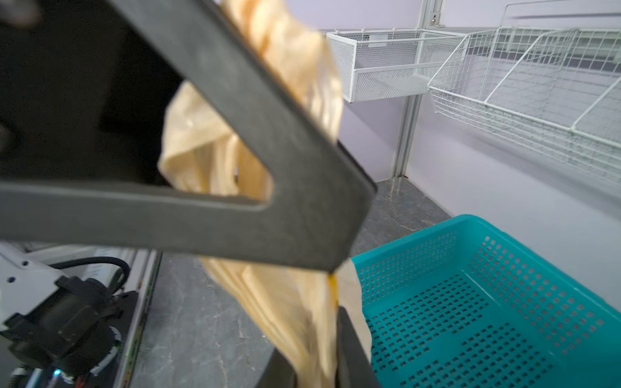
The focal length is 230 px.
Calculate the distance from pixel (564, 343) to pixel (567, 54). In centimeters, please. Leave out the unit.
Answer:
41.0
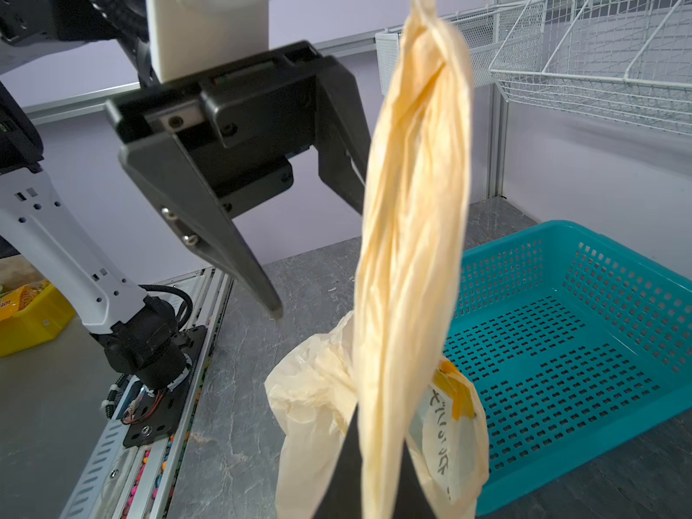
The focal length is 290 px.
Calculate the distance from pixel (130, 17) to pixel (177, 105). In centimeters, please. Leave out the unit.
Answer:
9.6
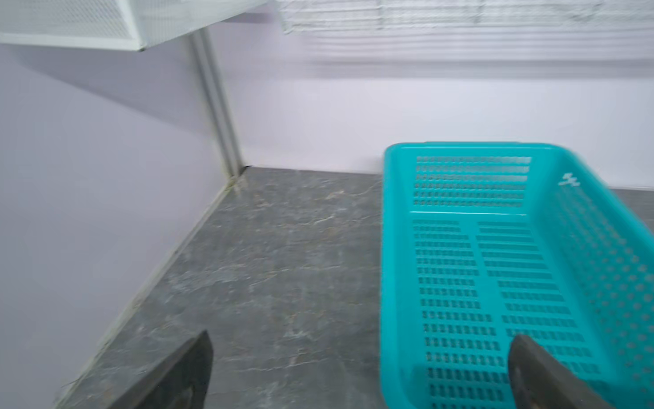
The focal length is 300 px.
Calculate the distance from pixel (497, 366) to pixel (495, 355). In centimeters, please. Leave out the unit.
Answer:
1.1
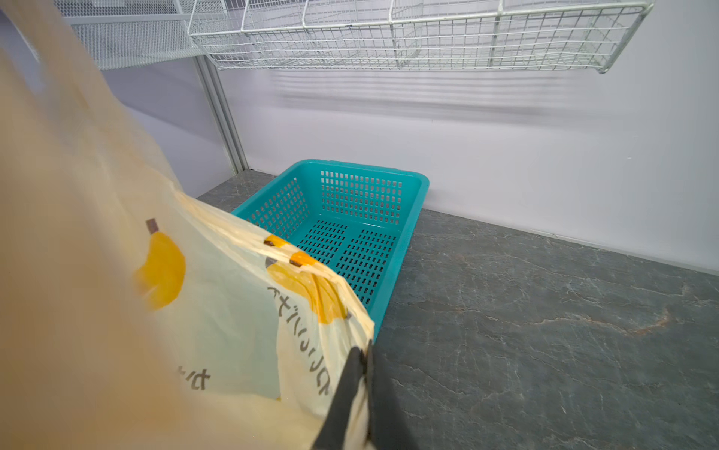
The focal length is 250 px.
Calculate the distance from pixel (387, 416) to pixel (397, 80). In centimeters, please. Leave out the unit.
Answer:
49.7
